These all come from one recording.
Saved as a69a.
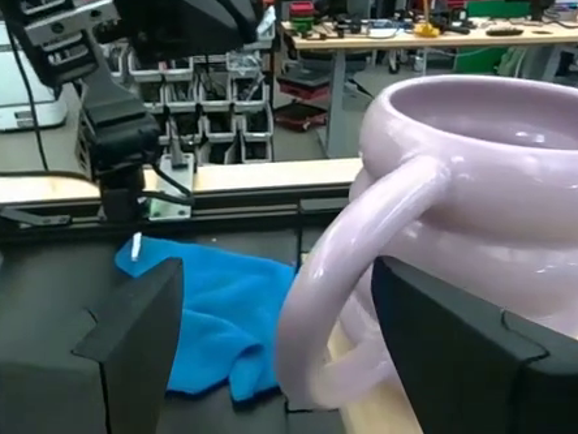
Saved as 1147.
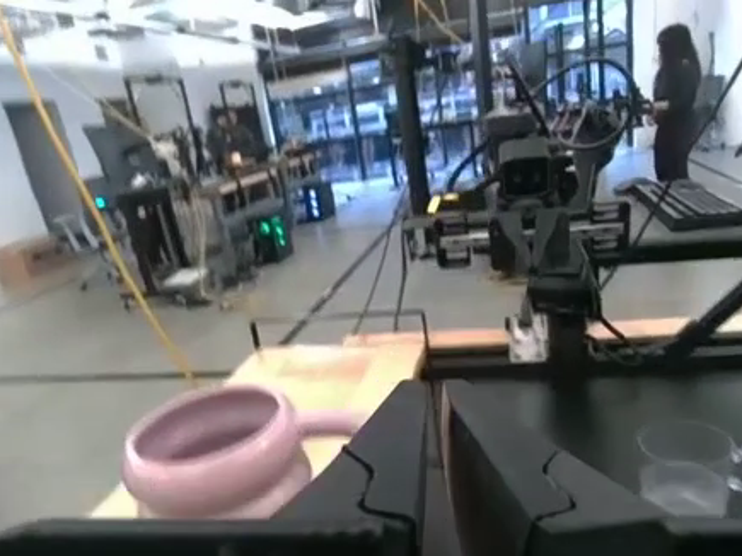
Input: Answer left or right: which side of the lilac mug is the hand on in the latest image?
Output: right
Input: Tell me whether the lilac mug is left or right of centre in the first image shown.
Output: right
